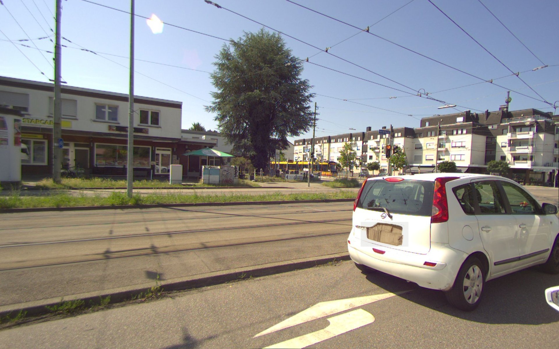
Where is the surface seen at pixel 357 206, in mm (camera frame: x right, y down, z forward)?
(1111, 415, 4176)

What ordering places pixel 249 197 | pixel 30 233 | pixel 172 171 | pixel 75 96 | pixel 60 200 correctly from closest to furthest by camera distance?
pixel 30 233 → pixel 60 200 → pixel 249 197 → pixel 172 171 → pixel 75 96

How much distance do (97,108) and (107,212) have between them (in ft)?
82.9

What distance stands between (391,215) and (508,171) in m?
73.5

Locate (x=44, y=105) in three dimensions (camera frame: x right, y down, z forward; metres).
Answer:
(-17.95, -5.16, 21.67)

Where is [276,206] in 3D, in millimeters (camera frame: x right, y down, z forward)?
(-212, 1090, 11049)

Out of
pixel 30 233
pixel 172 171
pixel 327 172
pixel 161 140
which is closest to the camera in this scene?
pixel 30 233

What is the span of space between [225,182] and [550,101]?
21098 mm

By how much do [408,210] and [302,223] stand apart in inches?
178

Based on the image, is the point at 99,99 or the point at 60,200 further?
the point at 99,99

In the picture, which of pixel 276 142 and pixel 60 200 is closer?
pixel 60 200

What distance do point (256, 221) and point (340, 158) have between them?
7102 centimetres

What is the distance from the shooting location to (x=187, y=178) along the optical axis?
81.0 feet

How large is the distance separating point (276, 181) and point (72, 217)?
2066 cm

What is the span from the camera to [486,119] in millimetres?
64125

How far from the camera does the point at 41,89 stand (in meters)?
21.5

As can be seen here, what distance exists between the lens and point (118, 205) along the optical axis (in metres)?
9.23

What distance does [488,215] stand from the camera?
3566 mm

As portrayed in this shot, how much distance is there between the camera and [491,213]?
362 centimetres

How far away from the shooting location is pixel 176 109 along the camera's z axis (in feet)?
86.9

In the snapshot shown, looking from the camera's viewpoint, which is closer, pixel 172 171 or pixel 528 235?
pixel 528 235

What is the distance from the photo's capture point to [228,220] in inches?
304

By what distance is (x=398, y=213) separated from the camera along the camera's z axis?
3.49 m
